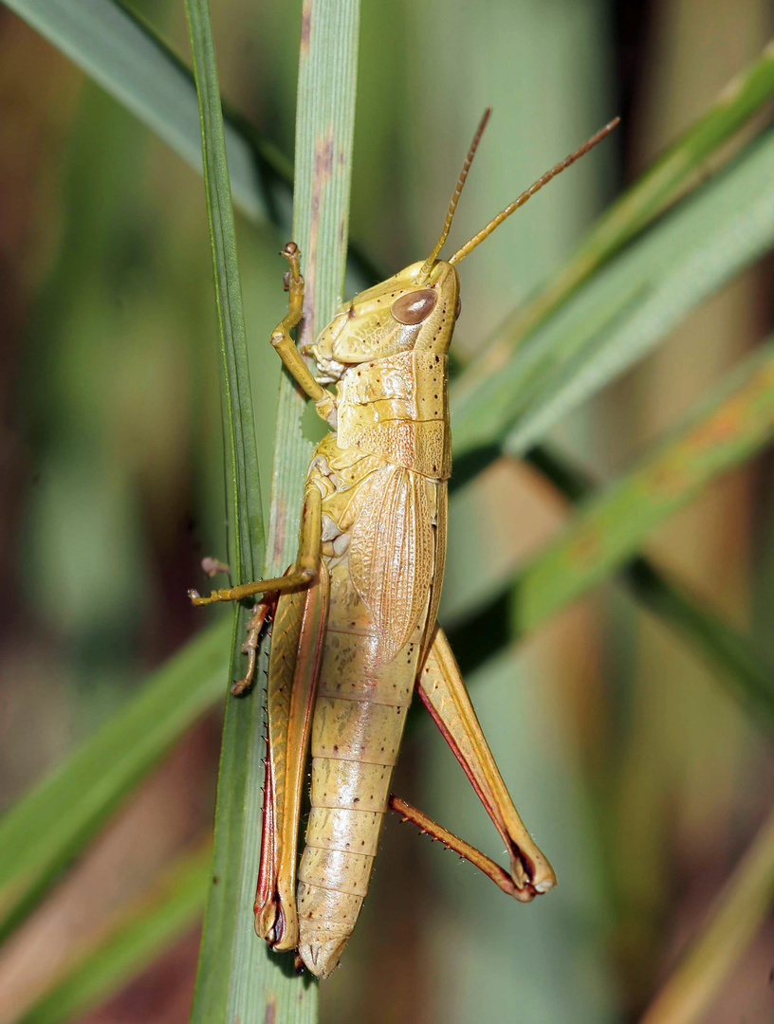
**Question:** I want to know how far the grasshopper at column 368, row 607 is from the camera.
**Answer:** 3.1 centimetres

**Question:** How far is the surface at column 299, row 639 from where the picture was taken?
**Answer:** 3.0 centimetres

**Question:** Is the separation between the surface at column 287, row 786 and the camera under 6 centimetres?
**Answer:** yes

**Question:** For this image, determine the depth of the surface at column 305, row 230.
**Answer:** 2.6 centimetres

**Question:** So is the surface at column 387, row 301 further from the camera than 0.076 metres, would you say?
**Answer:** no

